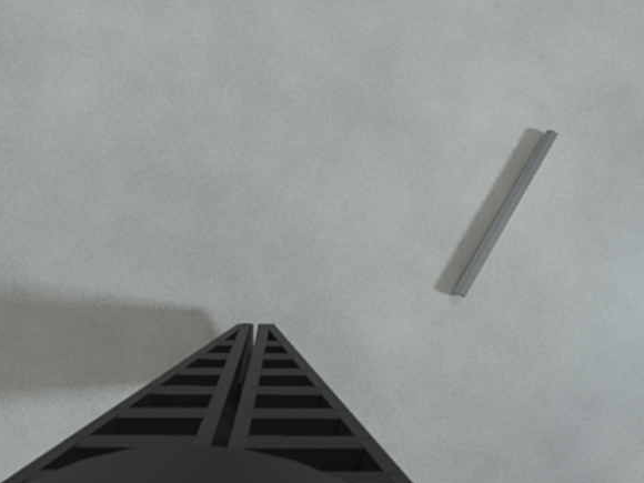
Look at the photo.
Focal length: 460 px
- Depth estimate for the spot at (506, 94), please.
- That's 13.4 centimeters.
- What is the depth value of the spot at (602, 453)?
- 13.8 centimeters.
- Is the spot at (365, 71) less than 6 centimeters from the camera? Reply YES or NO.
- NO
